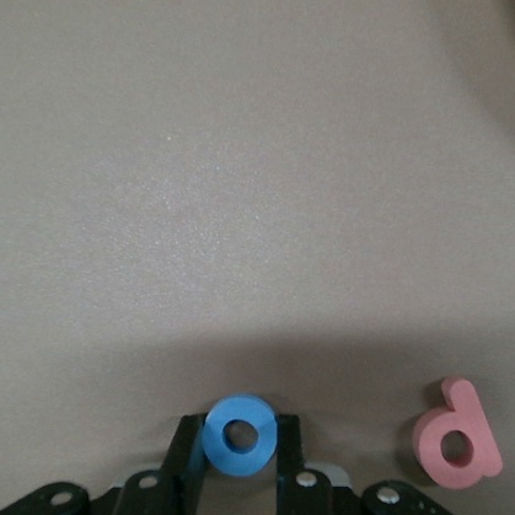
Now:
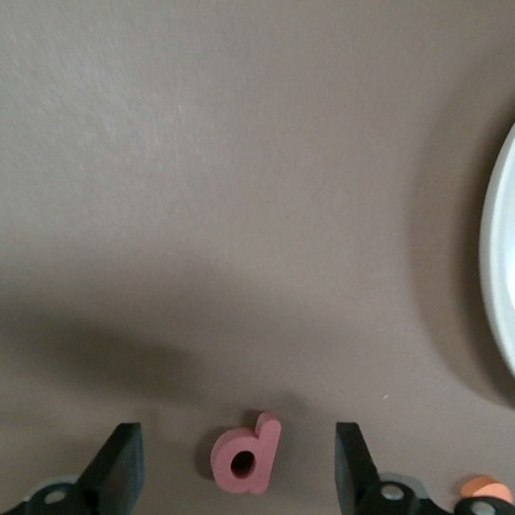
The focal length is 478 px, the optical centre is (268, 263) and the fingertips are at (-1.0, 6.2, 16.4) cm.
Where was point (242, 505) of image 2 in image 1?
[488, 497]
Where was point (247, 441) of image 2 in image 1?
[444, 420]
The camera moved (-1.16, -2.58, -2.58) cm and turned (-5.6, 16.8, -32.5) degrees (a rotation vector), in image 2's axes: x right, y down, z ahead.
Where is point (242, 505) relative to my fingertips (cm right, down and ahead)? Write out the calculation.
Match in image 1: (488, 497)
Lens distortion: small
With the camera's turn undone = (488, 497) rotated by (5.6, -16.8, 32.5) degrees = (206, 471)
Shift in x = 206 - 242 = -36 px
Pixels from centre = 206 - 268 = -62 px
Depth = (focal length * move right - pixels from centre * move ahead) / shift = (478 * (-1.16) - (-62) * (-2.58)) / (-36) = (-554.48 - 159.96) / (-36) = -714.44 / (-36) = 19.8 cm
Right of the camera = (x - centre x) * depth / focal length = (242 - 268) * 19.8 / 478 = -1.1 cm
Down from the camera = (y - centre y) * depth / focal length = (505 - 263) * 19.8 / 478 = 10.0 cm
Offset = (right, down, depth) - fingertips = (-1.1, 10.0, 19.8) - (-1.0, 6.2, 16.4) = (-0.1, 3.8, 3.4) cm
Between the fingers? no
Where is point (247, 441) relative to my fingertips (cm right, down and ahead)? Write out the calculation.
Match in image 1: (444, 420)
Lens distortion: small
With the camera's turn undone = (444, 420) rotated by (5.6, -16.8, 32.5) degrees = (210, 395)
Shift in y = 395 - 441 = -46 px
Pixels from centre = 395 - 263 = 132 px
Depth = (focal length * move down - pixels from centre * move ahead) / shift = (478 * (-2.58) - 132 * (-2.58)) / (-46) = (-1233.24 - (-340.56)) / (-46) = -892.68 / (-46) = 19.4 cm
Right of the camera = (x - centre x) * depth / focal length = (247 - 268) * 19.4 / 478 = -0.9 cm
Down from the camera = (y - centre y) * depth / focal length = (441 - 263) * 19.4 / 478 = 7.2 cm
Offset = (right, down, depth) - fingertips = (-0.9, 7.2, 19.4) - (-1.0, 6.2, 16.4) = (0.1, 1.0, 3.0) cm
Between the fingers? no
